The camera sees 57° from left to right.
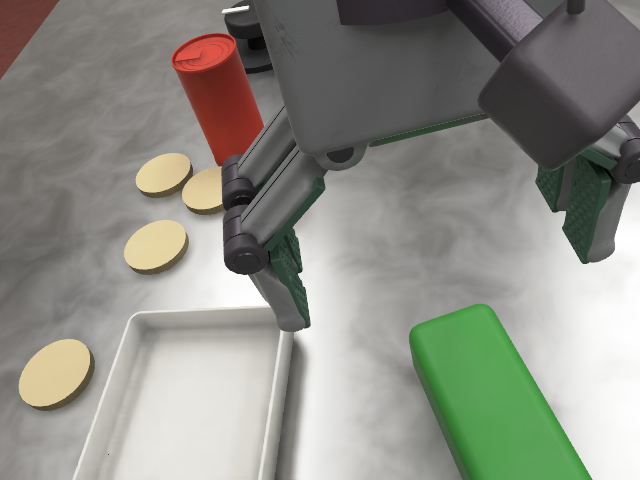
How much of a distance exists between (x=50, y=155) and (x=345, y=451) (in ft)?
1.68

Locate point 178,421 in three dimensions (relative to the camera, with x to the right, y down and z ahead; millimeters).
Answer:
(-102, 131, 430)

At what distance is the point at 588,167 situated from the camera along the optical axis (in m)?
0.21

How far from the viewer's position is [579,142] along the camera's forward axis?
113 mm

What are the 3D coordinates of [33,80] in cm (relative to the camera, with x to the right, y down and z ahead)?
(-40.1, -22.3, 83.3)

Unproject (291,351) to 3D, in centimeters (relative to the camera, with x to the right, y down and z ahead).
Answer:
(-2.1, 8.4, 44.6)

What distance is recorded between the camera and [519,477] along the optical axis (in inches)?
12.33

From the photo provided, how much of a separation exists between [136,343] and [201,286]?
0.07 meters

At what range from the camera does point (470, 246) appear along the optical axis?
483mm

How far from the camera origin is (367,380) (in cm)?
42.4

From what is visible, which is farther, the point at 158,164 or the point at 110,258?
the point at 158,164

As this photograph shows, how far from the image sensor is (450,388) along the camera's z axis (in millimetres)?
354

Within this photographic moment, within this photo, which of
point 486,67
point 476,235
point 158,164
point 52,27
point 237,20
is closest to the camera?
point 486,67

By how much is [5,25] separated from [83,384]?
11.024 ft

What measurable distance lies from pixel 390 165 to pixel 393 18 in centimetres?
42.7

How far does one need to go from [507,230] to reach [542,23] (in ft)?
1.28

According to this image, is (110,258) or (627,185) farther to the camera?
(110,258)

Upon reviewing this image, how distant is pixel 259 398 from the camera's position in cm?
42.9

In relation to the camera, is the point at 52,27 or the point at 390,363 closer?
the point at 390,363

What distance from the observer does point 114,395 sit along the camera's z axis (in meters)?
0.44

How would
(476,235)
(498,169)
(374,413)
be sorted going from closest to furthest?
1. (374,413)
2. (476,235)
3. (498,169)

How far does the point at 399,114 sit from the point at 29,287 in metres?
0.49

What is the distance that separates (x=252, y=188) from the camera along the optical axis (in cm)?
22.7
